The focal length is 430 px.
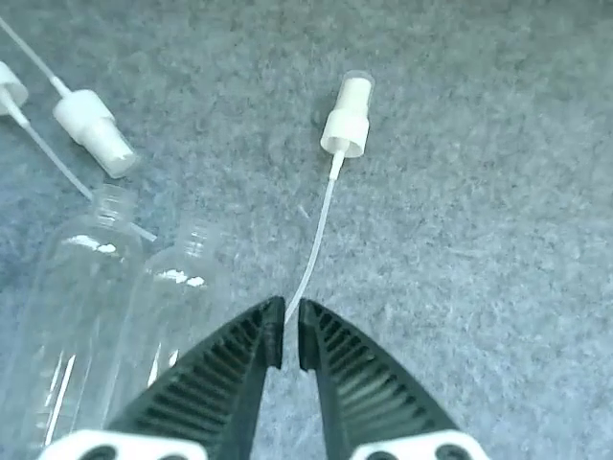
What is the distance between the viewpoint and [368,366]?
0.10 m

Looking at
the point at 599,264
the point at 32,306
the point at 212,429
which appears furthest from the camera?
the point at 599,264

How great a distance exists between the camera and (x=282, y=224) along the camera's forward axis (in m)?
0.23

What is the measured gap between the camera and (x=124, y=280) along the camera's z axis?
0.22m

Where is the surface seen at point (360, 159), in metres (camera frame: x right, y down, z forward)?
(0.023, -0.038, 0.234)

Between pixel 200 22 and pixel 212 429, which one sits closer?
pixel 212 429

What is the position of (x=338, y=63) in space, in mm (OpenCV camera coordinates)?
(12, -93, 242)

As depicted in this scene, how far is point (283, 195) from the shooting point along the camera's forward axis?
0.23 metres

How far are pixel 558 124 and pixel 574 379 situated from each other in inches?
5.46

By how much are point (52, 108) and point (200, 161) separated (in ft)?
0.27

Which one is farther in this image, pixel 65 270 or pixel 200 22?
pixel 200 22

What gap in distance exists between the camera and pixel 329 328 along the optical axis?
113mm

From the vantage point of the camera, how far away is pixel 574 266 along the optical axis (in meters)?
0.23

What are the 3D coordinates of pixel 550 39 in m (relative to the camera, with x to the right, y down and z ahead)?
(0.136, -0.111, 0.252)

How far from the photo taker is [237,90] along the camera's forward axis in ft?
0.77

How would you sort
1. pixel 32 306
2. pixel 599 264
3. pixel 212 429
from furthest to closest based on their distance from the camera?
1. pixel 599 264
2. pixel 32 306
3. pixel 212 429

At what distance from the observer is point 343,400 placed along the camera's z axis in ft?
0.29

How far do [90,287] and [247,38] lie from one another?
15.6 cm

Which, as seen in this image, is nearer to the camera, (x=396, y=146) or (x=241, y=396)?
(x=241, y=396)

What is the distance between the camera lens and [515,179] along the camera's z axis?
0.24 meters

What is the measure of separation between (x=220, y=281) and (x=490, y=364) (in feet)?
0.47

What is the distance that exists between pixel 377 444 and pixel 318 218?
0.518 ft

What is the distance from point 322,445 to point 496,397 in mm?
91
